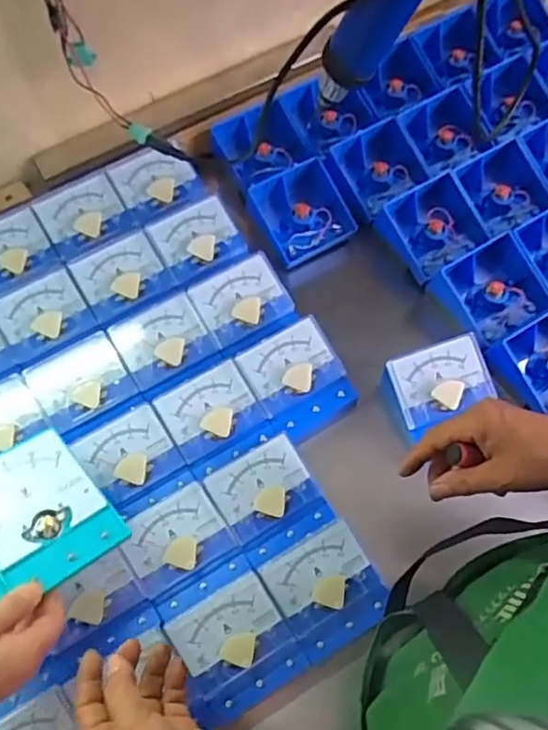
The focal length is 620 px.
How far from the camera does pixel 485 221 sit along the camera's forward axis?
716 mm

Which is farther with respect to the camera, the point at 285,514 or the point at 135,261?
the point at 135,261

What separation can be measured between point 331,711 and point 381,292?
0.425m

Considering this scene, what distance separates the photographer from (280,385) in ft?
1.985

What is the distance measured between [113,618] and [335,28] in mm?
495

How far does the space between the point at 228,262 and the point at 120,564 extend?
34.0 cm

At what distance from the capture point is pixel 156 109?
0.765m

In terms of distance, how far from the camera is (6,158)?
0.720 meters

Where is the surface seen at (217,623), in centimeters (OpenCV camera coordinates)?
(-4.7, 21.7, 49.7)

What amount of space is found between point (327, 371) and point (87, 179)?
1.139 ft

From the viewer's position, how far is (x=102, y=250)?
26.65 inches

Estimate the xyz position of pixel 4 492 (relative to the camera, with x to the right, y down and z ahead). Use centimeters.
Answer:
(-20.7, 10.0, 47.2)

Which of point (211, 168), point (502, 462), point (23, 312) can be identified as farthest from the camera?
point (211, 168)

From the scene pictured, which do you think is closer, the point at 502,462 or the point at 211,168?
the point at 502,462

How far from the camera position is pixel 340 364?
2.048 ft

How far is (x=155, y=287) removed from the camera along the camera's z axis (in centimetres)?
67.2

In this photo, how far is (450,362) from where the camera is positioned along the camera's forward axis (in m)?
0.604

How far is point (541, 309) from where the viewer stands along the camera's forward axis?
0.661 m

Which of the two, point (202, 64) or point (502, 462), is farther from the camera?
point (202, 64)

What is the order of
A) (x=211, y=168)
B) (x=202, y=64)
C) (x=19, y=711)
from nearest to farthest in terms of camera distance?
(x=19, y=711) → (x=211, y=168) → (x=202, y=64)

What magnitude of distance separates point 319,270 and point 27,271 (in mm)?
317

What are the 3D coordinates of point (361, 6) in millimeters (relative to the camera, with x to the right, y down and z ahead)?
(60, -239, 454)

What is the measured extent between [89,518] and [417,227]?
1.552ft
